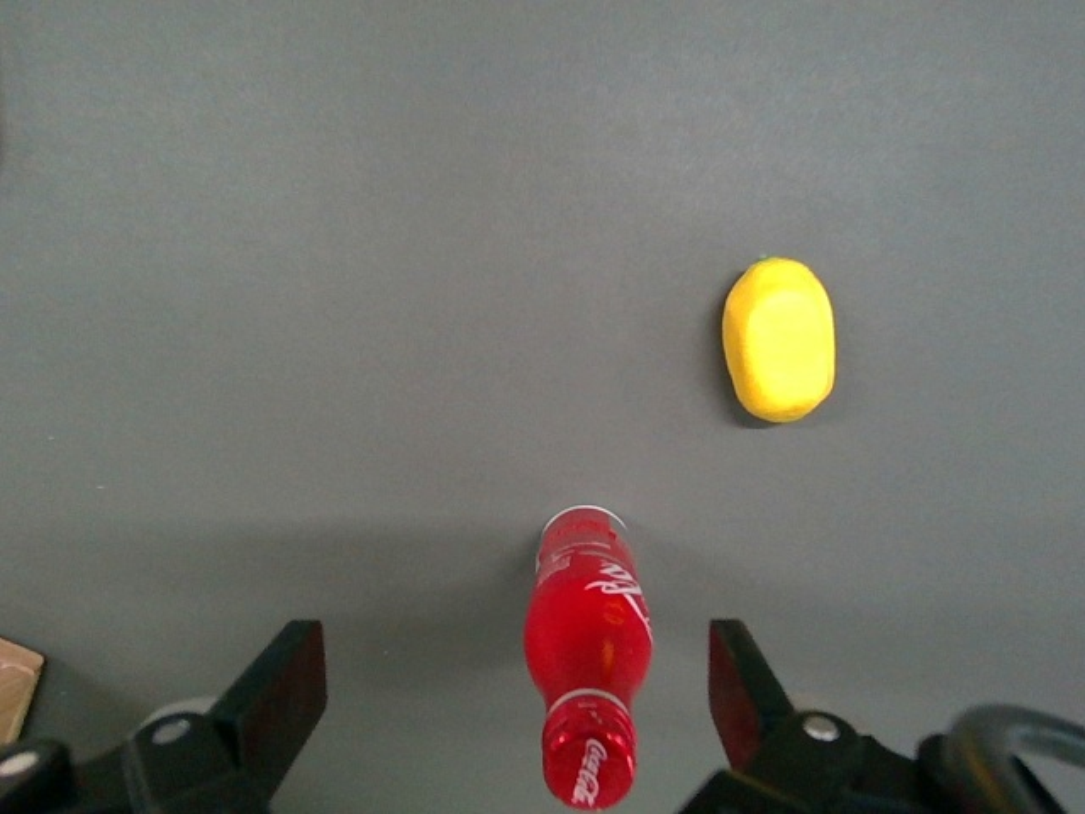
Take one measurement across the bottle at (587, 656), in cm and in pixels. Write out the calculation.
Actual span ≈ 4.5 cm
Edge pixels: (529, 666), (651, 647)
Span in the image = √((651 - 529)² + (666 - 647)²) = 123 px
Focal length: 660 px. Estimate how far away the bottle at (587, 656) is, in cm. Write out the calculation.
Depth = focal length × actual span / span in the image = 660 × 4.5 / 123 = 24.1 cm
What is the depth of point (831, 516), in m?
0.364
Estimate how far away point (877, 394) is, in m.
0.355
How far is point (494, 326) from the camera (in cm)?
35.4
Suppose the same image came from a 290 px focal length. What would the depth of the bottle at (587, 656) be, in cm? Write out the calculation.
Depth = focal length × actual span / span in the image = 290 × 4.5 / 123 = 10.6 cm
